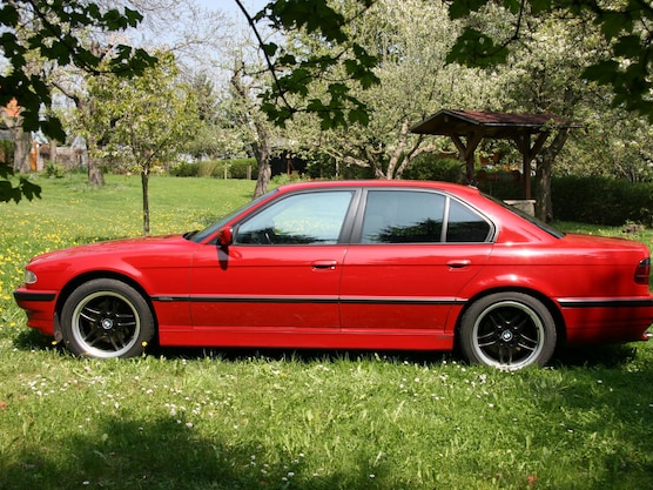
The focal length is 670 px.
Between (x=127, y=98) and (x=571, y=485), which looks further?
(x=127, y=98)

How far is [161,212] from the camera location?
22.6 meters

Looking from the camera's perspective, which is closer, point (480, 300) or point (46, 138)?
point (46, 138)

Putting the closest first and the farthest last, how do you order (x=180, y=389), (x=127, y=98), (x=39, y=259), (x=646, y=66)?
(x=646, y=66) < (x=180, y=389) < (x=39, y=259) < (x=127, y=98)

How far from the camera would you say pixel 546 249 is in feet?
16.4

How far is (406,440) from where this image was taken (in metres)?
3.79

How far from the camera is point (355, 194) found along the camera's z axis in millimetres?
5330

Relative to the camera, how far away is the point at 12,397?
4.40 meters

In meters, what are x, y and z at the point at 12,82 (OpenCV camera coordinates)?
(-1.71, -0.88, 3.63)

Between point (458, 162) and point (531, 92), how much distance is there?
836cm

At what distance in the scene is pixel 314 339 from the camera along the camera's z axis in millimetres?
5117

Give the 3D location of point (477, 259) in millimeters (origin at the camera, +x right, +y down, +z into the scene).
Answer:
(1127, 105, 5004)

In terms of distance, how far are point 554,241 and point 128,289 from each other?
3301mm

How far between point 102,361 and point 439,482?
2892 mm

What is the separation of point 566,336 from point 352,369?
1.61 metres

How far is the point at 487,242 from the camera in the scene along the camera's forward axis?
5.09m

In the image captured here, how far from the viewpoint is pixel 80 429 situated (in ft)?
12.7

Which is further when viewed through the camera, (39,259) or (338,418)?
(39,259)

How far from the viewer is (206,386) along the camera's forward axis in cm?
463

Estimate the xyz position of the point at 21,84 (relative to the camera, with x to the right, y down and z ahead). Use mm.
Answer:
(-1676, -885, 3666)

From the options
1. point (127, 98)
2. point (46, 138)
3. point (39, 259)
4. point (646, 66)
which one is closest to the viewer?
point (646, 66)

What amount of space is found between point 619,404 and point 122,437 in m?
3.12

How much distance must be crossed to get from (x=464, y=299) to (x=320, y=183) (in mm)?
1491
